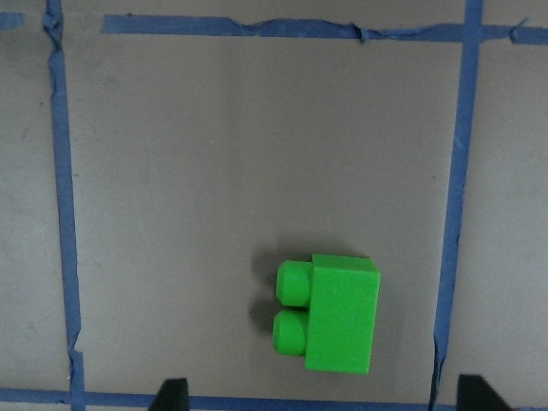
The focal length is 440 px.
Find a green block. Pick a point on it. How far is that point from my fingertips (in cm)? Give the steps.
Where the fingertips would meet: at (320, 386), depth ≈ 16.0 cm
Green block: at (330, 314), depth ≈ 25.0 cm
Ahead = object depth − fingertip depth = 25.0 − 16.0 = 9.0 cm
Right of the fingertips ≈ 1.3 cm
Down from the fingertips ≈ -0.8 cm
Straight-line distance = √(ahead² + right² + down²) = √(9.0² + 1.3² + (-0.8)²) = 9.1 cm
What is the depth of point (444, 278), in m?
0.281
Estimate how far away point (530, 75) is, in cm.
25.4
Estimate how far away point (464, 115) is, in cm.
25.9
